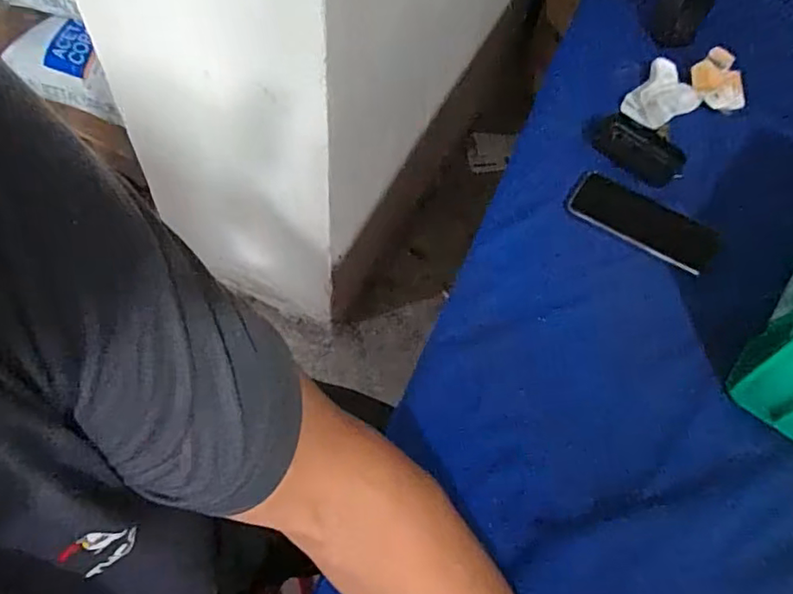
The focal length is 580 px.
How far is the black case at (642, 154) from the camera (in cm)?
70.4
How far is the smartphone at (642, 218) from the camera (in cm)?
65.7
